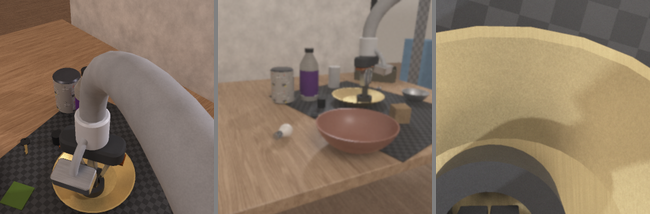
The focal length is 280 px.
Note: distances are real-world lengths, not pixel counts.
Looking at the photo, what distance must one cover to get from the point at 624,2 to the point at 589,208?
0.079m

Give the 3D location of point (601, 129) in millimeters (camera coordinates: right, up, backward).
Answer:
(20, -8, -101)

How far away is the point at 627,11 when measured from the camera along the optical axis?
0.352 feet

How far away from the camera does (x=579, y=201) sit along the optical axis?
112 millimetres

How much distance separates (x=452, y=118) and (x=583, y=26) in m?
0.058

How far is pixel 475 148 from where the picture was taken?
101mm

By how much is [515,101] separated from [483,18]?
3.3 cm

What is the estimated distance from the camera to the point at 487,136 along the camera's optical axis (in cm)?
10.4

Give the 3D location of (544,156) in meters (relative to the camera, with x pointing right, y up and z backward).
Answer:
(0.001, -0.019, -0.108)

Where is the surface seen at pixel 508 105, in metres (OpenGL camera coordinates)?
(-0.012, 0.000, -0.098)

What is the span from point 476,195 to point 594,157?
4.7cm

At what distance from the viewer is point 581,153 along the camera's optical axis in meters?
0.107

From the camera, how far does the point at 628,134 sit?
99 mm

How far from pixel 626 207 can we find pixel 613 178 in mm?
13

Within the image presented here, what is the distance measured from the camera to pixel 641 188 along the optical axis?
0.108m

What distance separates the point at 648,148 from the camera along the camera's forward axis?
3.94 inches

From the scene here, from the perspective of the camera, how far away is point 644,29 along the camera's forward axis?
0.109 metres
